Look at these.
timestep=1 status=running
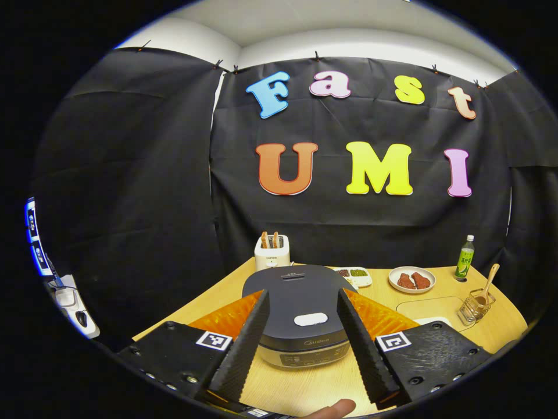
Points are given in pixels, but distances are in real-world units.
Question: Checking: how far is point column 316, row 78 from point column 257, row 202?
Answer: 86.9 cm

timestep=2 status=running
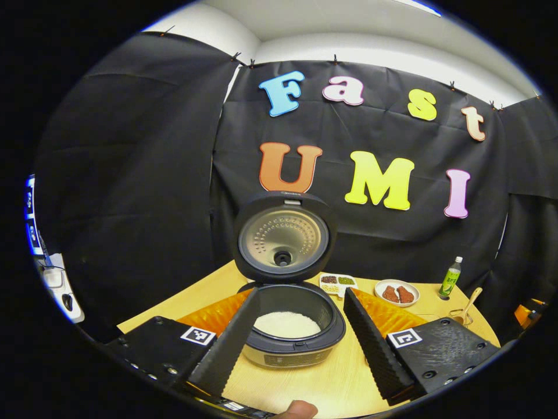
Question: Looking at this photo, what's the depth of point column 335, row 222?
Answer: 35.0 cm

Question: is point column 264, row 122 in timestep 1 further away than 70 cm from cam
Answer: Yes

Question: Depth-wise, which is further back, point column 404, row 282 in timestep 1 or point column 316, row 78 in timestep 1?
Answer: Point column 316, row 78 in timestep 1

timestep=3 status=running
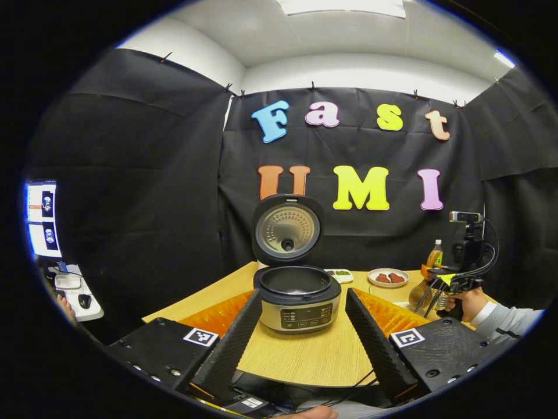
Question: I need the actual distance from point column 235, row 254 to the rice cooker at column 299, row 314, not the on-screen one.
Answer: 85.9 cm

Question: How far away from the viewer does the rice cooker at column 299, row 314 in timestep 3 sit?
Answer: 34.3 cm

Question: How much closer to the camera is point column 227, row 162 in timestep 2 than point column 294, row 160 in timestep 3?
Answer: 15.2 cm

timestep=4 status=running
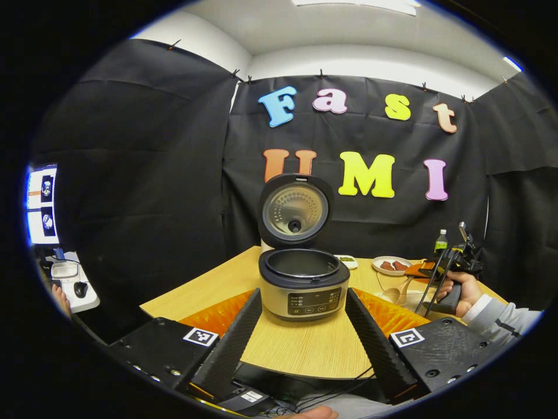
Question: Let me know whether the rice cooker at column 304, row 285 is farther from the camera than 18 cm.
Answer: Yes

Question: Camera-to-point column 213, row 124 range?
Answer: 99.8 cm

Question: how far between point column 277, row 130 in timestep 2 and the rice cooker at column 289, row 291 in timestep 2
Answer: 86.5 cm

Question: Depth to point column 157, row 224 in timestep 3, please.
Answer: 80.0 cm

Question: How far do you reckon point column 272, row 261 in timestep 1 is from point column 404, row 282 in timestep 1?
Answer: 49.0 cm

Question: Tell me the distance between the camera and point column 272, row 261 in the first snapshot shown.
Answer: 59.2 cm

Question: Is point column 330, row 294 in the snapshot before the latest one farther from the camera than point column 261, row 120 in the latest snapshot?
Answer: No

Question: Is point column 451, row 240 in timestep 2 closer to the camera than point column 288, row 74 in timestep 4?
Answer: Yes

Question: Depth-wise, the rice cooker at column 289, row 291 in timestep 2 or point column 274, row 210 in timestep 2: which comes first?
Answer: Point column 274, row 210 in timestep 2

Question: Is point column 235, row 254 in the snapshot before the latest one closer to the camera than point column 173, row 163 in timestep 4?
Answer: No

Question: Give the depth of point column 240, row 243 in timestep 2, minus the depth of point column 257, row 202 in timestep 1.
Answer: -57.7 cm

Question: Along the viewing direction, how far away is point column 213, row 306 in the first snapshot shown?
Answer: 47.4 cm

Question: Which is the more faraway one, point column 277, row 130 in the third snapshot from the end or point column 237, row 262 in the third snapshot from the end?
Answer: Point column 277, row 130 in the third snapshot from the end

